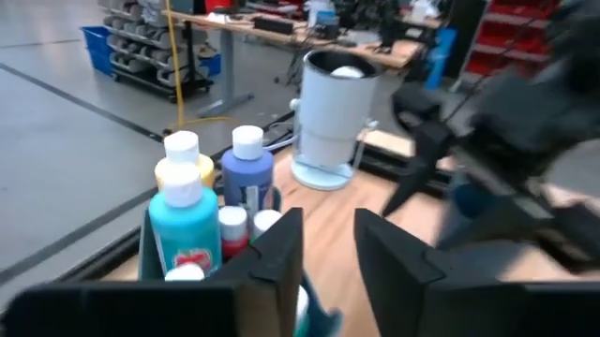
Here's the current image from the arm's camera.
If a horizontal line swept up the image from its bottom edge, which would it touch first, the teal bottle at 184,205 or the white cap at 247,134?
The teal bottle
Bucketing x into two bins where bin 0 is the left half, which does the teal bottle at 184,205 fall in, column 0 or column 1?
Column 0
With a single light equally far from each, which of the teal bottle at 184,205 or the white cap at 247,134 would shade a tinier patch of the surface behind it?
The white cap
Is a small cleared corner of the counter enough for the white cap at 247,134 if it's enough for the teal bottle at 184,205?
Yes
